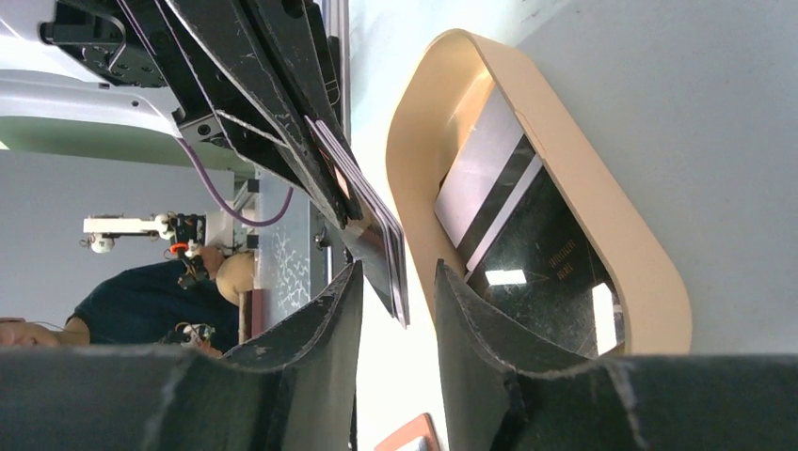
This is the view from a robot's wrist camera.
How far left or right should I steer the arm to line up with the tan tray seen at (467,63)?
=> 3.8 cm to the right
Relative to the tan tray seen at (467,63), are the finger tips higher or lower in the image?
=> lower
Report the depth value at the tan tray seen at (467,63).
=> around 22.4 cm
